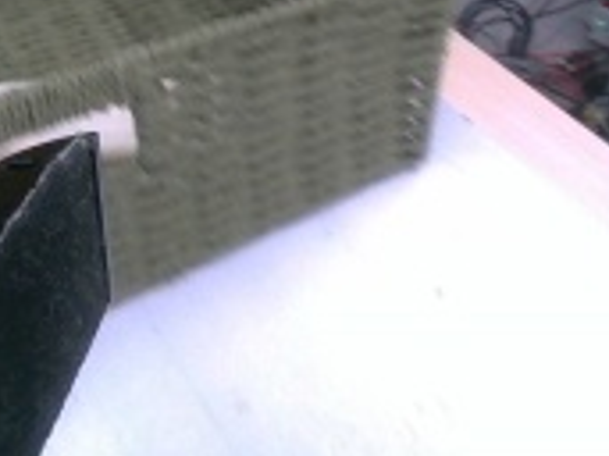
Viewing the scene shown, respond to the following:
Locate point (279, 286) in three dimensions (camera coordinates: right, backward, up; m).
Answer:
(-0.011, -0.352, -0.026)

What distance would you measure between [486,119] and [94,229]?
1.310ft

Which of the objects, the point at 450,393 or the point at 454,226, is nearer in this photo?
the point at 450,393

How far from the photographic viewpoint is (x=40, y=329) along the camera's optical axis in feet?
0.27

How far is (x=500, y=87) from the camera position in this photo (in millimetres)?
485

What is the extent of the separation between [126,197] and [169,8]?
219mm

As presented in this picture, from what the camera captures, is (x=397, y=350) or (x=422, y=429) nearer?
(x=422, y=429)

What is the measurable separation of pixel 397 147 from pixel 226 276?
0.11 m

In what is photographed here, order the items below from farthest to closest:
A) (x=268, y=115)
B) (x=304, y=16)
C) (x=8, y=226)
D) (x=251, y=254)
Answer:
(x=251, y=254) → (x=268, y=115) → (x=304, y=16) → (x=8, y=226)

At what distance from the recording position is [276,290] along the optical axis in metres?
0.35

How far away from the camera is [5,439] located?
75 mm

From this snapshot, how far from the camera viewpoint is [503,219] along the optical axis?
0.38 meters

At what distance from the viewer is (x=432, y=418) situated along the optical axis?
0.31 meters

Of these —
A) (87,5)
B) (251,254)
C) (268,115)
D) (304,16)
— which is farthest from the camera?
(87,5)

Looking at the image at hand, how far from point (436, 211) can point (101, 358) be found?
172mm

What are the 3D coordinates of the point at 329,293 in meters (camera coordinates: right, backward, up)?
(0.011, -0.351, -0.029)

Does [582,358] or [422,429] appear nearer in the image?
[422,429]

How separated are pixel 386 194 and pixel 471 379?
0.11m

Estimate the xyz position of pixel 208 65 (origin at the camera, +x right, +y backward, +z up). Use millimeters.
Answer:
(-36, -285, 61)

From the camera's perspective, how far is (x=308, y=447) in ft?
1.00

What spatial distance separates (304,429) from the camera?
30.9 centimetres

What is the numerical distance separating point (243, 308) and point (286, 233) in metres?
0.05

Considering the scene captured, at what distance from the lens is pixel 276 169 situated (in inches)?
13.51
